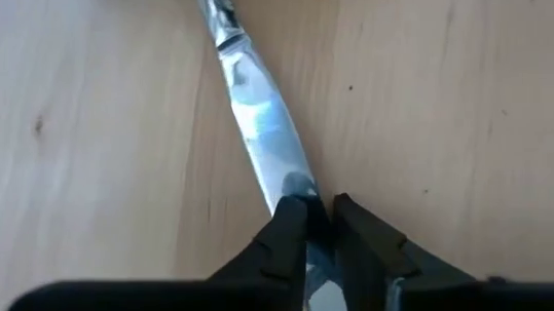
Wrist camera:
proximity winner pixel (247, 263) vs pixel (171, 101) - pixel (247, 263)
pixel (215, 163) camera depth - 4 inches
d(pixel (32, 154), pixel (299, 239)) - 4 inches
range to pixel (199, 232) - 4 inches
pixel (299, 239) camera distance - 3 inches
distance between pixel (247, 263) and pixel (386, 11) - 3 inches
3D dist pixel (171, 101) to pixel (215, 163) - 1 inch
